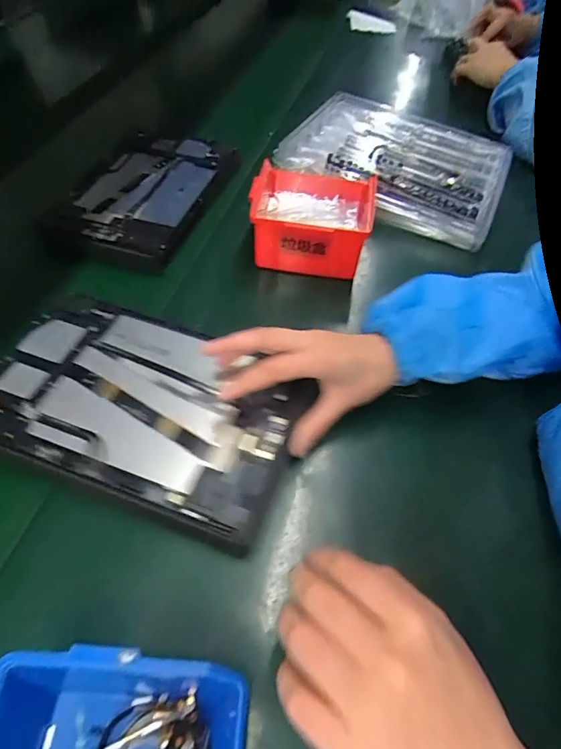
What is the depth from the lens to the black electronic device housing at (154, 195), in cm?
55.3
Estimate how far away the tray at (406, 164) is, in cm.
59.8
